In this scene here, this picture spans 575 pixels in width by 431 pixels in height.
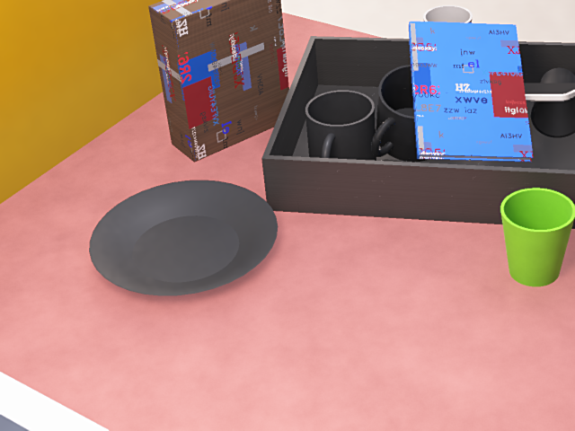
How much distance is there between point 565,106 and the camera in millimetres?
1457

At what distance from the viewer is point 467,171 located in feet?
4.13

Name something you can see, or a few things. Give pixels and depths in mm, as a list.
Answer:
- mug [340,136]: 1348 mm

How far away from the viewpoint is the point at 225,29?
138.1cm

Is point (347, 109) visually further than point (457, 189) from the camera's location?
Yes

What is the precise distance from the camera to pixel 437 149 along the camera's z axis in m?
1.30

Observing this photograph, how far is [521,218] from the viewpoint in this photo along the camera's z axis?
47.94 inches

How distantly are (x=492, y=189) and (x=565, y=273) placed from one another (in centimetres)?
12.5

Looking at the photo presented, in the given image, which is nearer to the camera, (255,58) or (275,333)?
(275,333)

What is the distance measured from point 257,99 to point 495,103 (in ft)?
1.02

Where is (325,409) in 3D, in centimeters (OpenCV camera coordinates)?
(3.7, 18.6, 108.5)

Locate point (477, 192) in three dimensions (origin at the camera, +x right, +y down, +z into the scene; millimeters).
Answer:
(214, -26, 1275)

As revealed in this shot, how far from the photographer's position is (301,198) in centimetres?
133.1

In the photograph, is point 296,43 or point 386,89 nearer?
point 386,89

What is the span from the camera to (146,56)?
1718 millimetres

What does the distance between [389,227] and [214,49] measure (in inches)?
12.19

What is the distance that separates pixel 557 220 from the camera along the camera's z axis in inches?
47.49

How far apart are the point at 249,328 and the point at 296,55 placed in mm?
590
